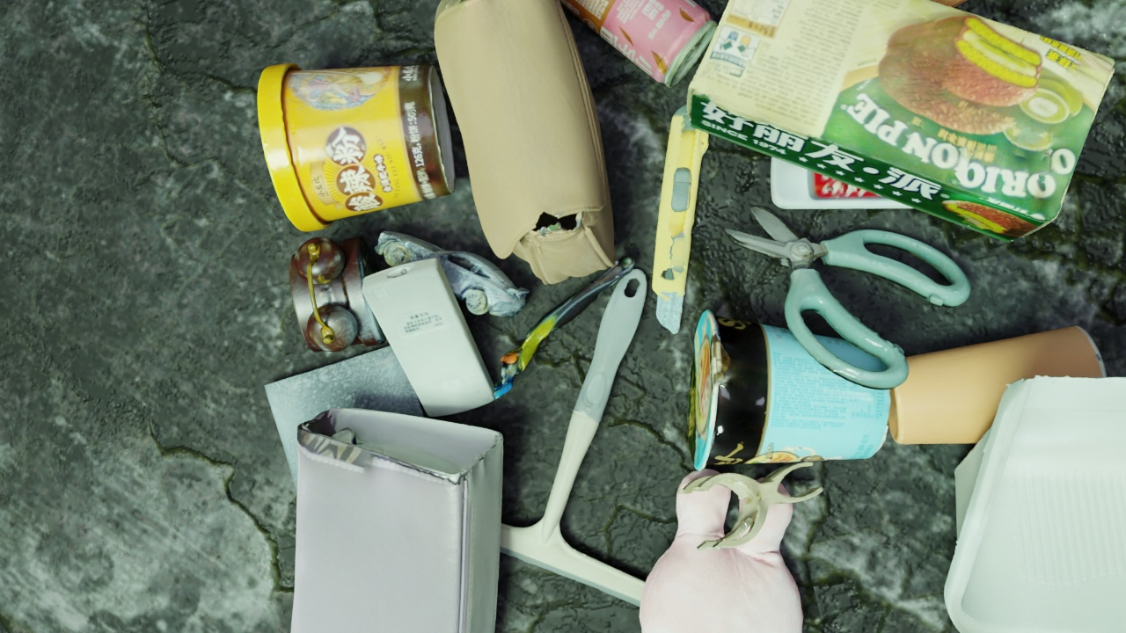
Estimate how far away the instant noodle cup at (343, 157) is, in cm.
58.2
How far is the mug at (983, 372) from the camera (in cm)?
54.9
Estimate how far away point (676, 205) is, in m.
0.593
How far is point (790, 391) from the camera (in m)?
0.500
